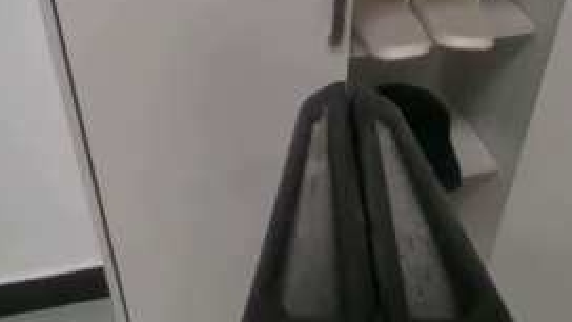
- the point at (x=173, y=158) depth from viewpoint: 25.5 inches.
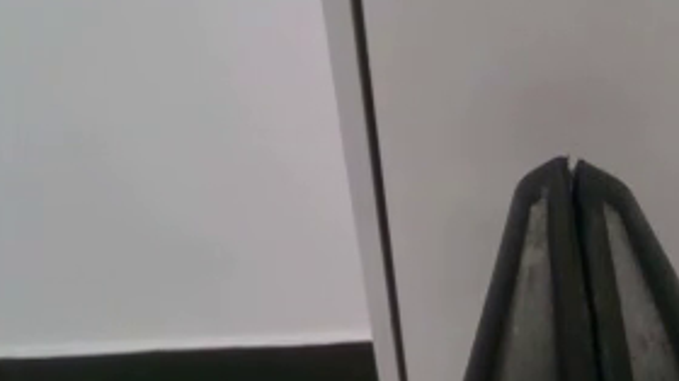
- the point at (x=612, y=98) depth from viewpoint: 10.4 inches.
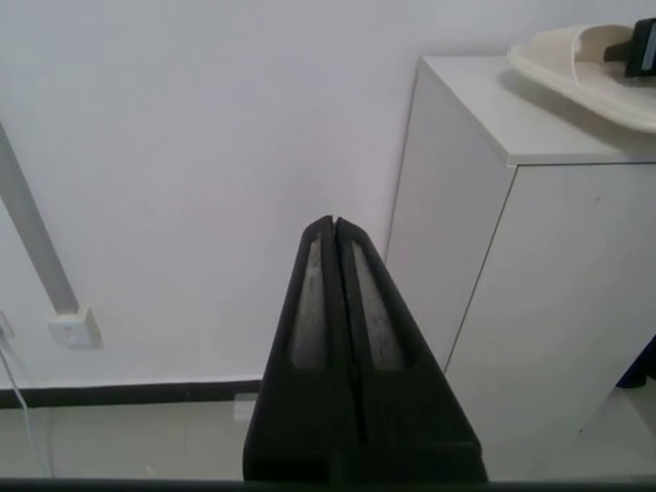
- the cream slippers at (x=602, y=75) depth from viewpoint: 16.4 inches.
